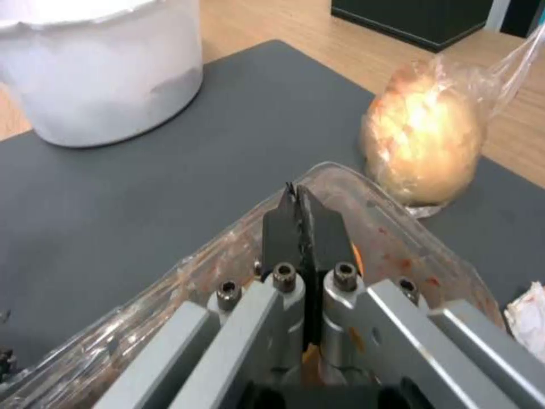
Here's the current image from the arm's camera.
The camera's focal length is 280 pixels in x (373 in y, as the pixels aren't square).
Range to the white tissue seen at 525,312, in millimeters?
Its depth is about 135 mm.
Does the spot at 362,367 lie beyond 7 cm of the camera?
yep
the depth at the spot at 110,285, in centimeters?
Depth: 17.7 cm.
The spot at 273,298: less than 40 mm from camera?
nope
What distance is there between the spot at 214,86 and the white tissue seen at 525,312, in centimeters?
30.9 cm or so.
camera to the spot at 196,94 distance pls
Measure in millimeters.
I'd say 319 mm.
